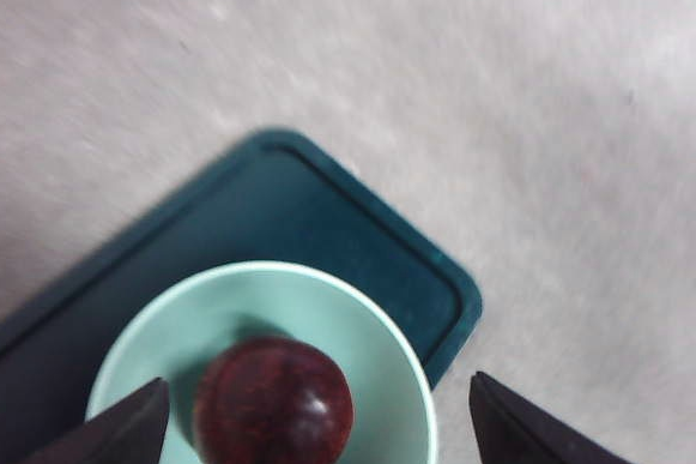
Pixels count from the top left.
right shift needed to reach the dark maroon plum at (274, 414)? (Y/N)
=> N
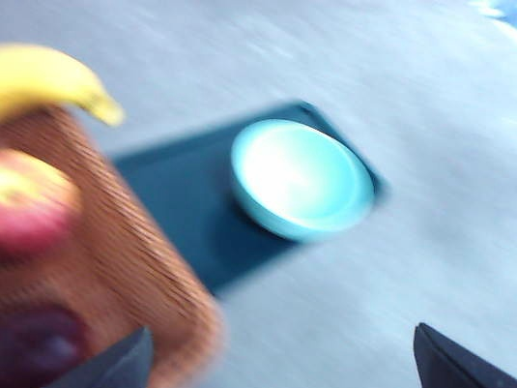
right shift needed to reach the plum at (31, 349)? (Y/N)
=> N
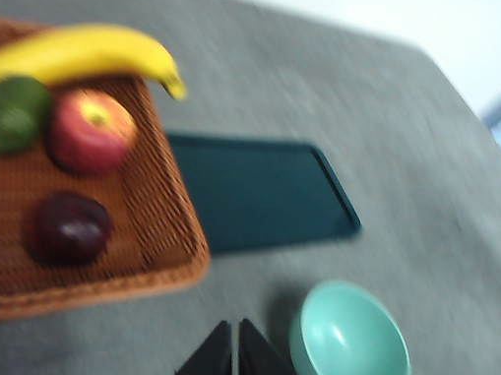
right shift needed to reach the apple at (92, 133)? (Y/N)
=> N
